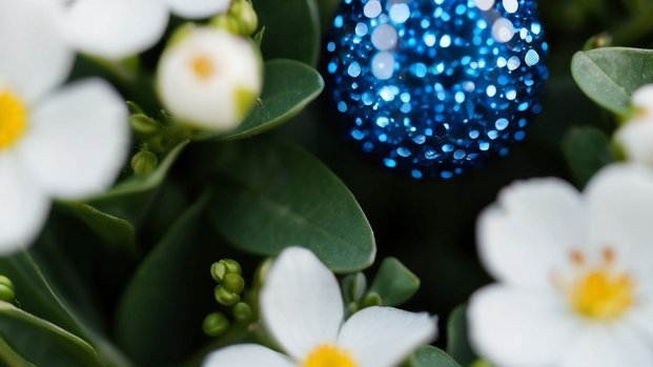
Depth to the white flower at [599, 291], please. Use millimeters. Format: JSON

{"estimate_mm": 127}

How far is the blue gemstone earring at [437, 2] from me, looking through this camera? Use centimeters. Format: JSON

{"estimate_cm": 13.7}

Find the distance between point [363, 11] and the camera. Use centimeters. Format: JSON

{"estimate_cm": 13.9}

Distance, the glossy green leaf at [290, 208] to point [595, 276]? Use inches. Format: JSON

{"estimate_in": 1.0}

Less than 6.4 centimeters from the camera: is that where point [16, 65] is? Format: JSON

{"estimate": false}

